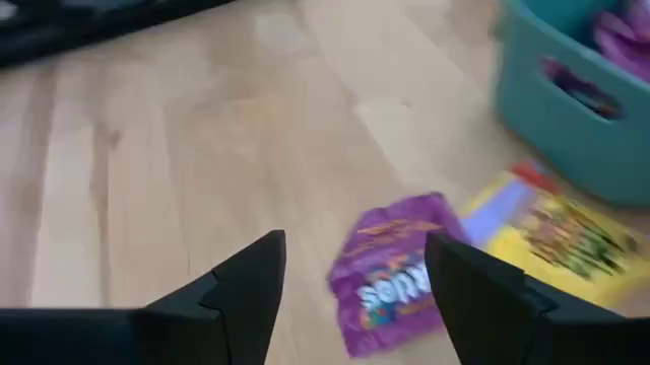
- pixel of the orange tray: Not in the image
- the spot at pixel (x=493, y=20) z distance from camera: 11in
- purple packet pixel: (x=395, y=273)
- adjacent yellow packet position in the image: (x=554, y=241)
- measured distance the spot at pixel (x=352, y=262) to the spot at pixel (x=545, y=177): 5in
